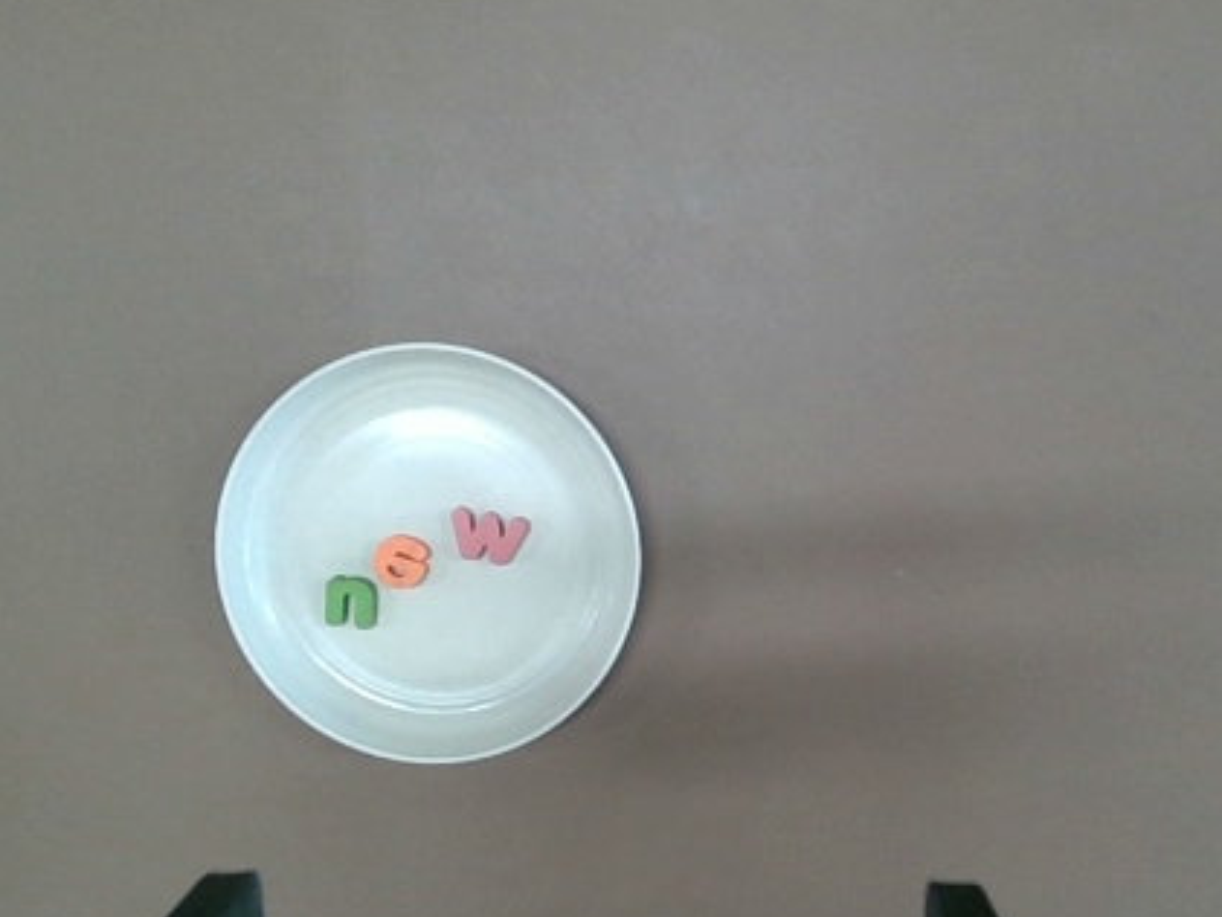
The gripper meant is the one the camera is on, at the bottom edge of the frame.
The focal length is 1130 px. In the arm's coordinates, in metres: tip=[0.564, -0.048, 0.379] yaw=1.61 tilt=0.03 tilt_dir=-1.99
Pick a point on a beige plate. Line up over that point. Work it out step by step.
Beige plate: at (416, 428)
Spot straight below the gripper: (667, 537)
Gap right in the image ≈ -0.118 m
Gap up in the image ≈ 0.054 m
Image right, in the arm's axes = (cos(yaw), sin(yaw)) = (cos(1.61), sin(1.61)) = (-0.039, 0.999)
Image up, in the arm's axes = (-sin(yaw), cos(yaw)) = (-0.999, -0.039)
Move = gap right × image right + gap up × image up = -0.118 × (-0.039, 0.999) + 0.054 × (-0.999, -0.039) = (-0.049, -0.120) m
Goal = tip + move = (0.564, -0.048) + (-0.049, -0.120) = (0.515, -0.168) m
Distance to move = √((-0.049)² + (-0.120)²) = 0.130 m
Lined up to begin with (within 0.02 m)? 0.130 ≥ 0.02, so no
